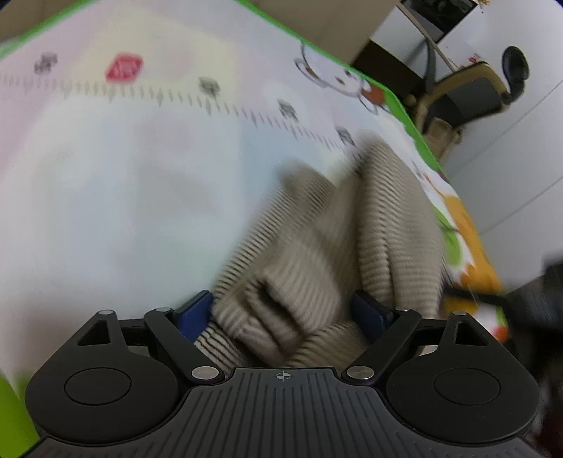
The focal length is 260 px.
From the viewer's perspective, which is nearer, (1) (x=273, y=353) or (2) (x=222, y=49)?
(1) (x=273, y=353)

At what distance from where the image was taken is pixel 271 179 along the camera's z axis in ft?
0.742

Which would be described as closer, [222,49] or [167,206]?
[167,206]

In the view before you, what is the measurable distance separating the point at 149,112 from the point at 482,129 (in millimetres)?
1460

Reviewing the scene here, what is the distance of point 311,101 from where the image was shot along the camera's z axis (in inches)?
13.64

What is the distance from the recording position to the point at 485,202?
105.7 cm

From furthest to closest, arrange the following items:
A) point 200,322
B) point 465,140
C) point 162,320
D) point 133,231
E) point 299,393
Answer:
point 465,140
point 133,231
point 200,322
point 162,320
point 299,393

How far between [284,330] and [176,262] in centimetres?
7.8

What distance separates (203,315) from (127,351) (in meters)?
0.061

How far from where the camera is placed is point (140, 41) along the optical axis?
22.1 cm

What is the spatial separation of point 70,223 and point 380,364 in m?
0.175

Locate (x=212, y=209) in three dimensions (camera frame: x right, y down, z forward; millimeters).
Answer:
(-50, -18, 185)

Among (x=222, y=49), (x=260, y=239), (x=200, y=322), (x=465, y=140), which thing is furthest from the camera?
(x=465, y=140)

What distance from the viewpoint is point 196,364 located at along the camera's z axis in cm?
6.5

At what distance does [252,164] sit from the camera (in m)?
0.224

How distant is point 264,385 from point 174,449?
1.12 inches

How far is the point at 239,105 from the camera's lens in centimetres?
25.5

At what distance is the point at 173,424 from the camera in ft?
0.141

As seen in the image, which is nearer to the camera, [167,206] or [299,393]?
[299,393]

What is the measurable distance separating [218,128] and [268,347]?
190 millimetres

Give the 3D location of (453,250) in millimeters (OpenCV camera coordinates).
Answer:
(267, 25, 351)

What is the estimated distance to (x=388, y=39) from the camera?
64.1 cm

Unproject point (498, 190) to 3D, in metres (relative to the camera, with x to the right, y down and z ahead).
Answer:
(1.092, -0.221, 0.990)
